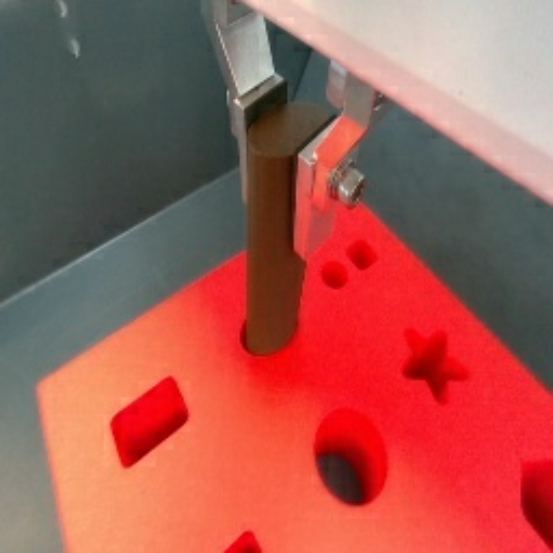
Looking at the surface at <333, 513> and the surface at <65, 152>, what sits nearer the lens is the surface at <333, 513>.
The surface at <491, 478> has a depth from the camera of 15.9cm.
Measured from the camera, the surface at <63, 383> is 17.9cm away.
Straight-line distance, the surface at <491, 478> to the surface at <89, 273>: 29.5cm.
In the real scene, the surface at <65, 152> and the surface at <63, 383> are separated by 14.8cm, point to point.
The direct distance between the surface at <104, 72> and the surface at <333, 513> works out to 27.5cm.
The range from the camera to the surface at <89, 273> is 28.2cm.
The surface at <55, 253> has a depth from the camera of 27.7cm.
